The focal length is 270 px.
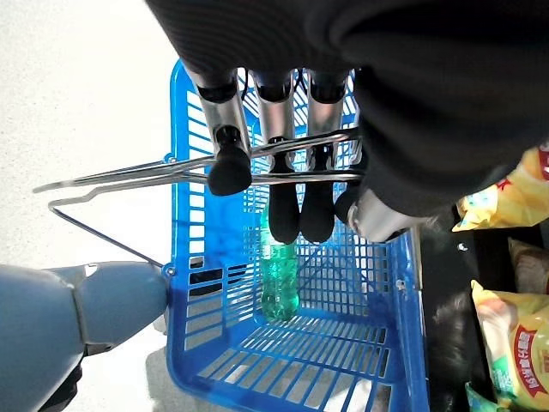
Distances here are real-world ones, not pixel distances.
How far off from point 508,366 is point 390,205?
40.8 centimetres

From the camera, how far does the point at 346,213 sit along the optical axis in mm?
120

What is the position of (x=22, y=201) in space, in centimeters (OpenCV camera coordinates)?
(-49.3, -3.9, 51.3)

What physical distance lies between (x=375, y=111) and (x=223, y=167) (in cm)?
6.5

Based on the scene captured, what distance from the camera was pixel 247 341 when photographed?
377 millimetres

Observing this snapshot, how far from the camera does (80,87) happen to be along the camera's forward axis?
1.792 ft

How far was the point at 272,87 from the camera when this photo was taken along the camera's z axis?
4.65 inches

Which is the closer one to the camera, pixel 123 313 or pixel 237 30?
pixel 237 30

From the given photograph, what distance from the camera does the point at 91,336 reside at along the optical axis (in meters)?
0.175

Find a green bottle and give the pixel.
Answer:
(280, 284)

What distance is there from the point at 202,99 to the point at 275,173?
46 millimetres

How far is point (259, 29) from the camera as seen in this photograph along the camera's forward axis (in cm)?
6.1

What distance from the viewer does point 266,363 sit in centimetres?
32.3

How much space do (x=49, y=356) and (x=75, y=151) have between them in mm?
522

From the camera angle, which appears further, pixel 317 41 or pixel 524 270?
pixel 524 270

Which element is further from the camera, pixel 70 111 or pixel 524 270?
pixel 70 111

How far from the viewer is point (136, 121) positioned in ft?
1.777

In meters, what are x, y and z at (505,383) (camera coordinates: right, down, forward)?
(0.289, 0.208, 0.342)
